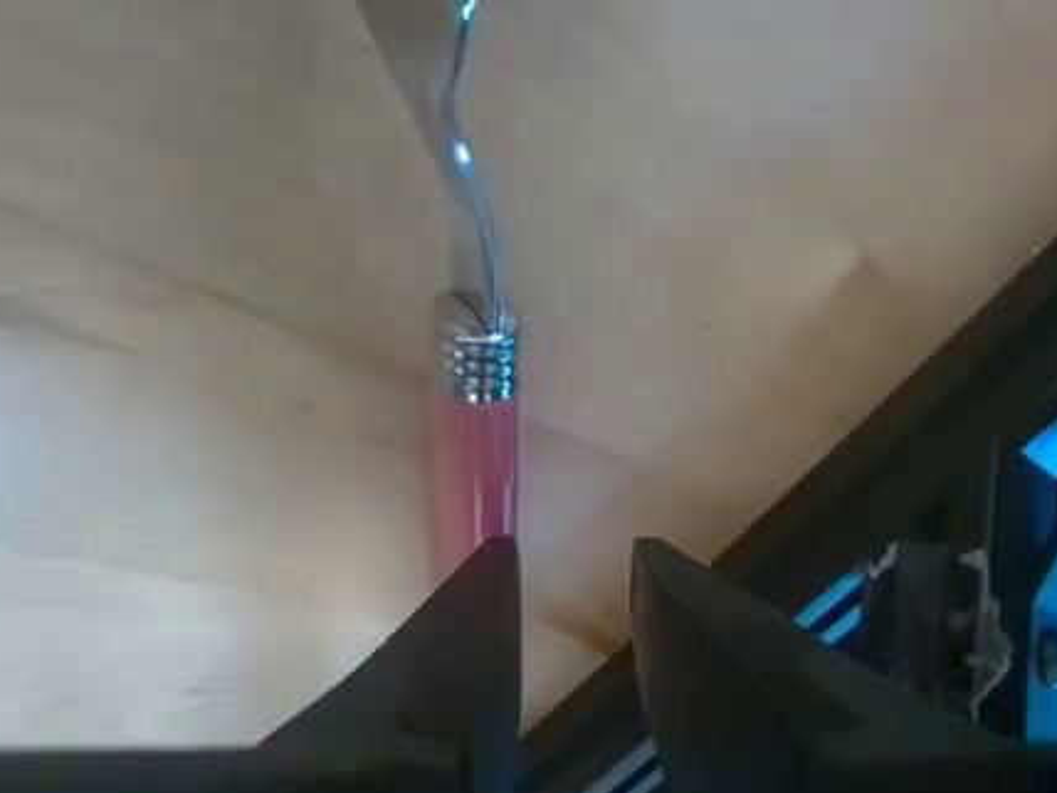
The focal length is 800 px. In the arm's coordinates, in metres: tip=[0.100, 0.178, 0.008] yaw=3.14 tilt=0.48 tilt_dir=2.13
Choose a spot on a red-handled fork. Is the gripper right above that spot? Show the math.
Red-handled fork: pixel (475, 470)
Where the gripper would land: (540, 463)
Offset right in the picture ≈ -0.011 m
Offset up in the picture ≈ 0.005 m
Picture right, in the arm's axes = (cos(yaw), sin(yaw)) = (cos(3.14), sin(3.14)) = (-1.000, 0.002)
Picture up, in the arm's axes = (-sin(yaw), cos(yaw)) = (-0.002, -1.000)
Move = offset right × picture right + offset up × picture up = -0.011 × (-1.000, 0.002) + 0.005 × (-0.002, -1.000) = (0.011, -0.005) m
New position = tip + move = (0.100, 0.178) + (0.011, -0.005) = (0.111, 0.173) m
Distance to move = √(0.011² + (-0.005)²) = 0.012 m
Lined up (within 0.02 m)? 0.012 < 0.02, so yes
